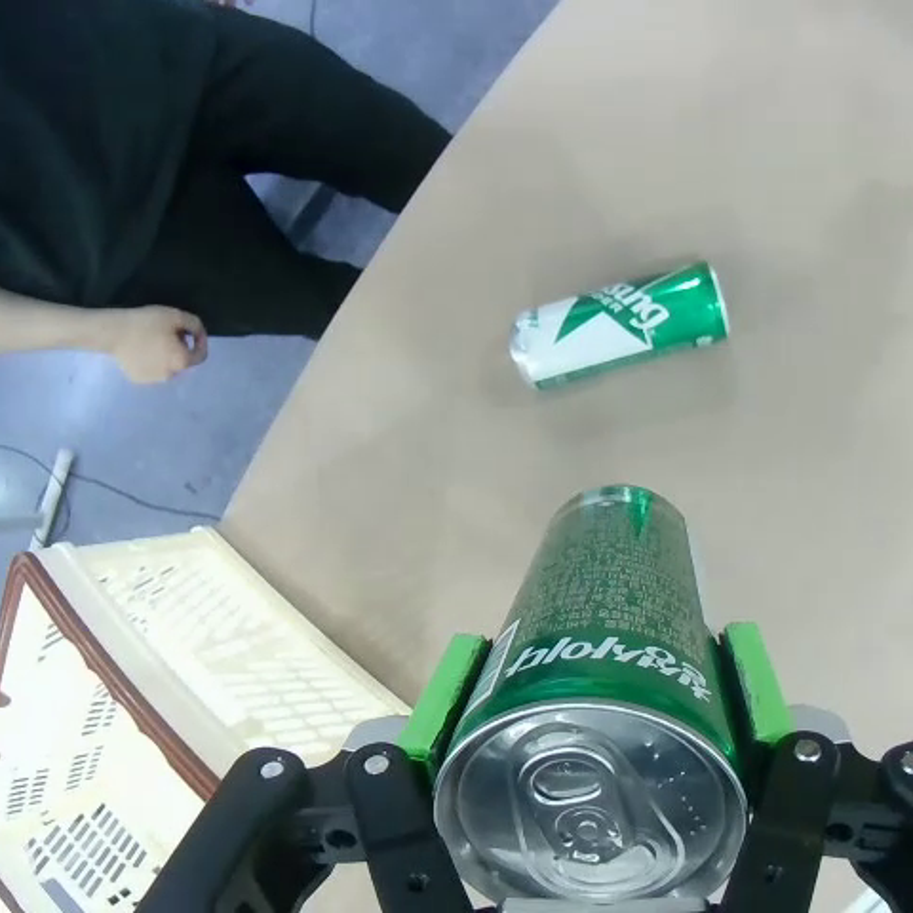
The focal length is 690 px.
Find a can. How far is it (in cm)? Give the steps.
Pixel: (664, 312)
Opposite edges: (513, 354), (722, 297)
Size in the image = √((722 − 513)² + (354 − 297)²) = 217 px
True size ≈ 13.3 cm
Depth = focal length × true size / size in the image = 690 × 13.3 / 217 = 42.3 cm
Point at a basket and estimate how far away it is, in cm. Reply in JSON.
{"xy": [149, 660], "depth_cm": 35.4}
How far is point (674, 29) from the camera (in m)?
0.446
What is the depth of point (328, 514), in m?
0.514
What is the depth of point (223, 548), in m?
0.527
